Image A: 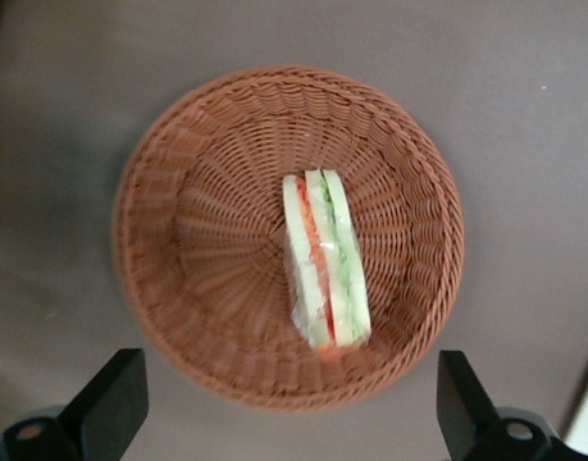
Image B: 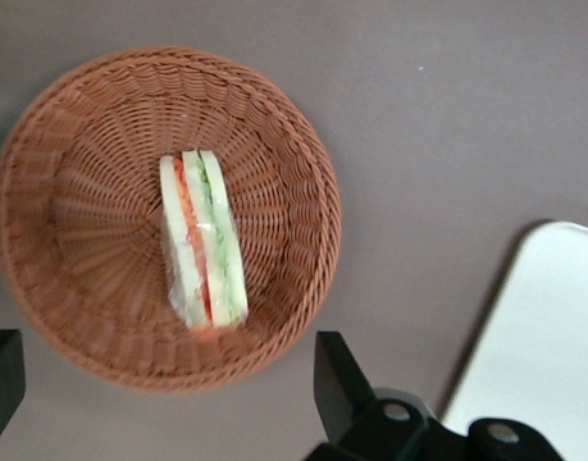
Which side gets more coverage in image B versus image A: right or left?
right
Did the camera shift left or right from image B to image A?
left
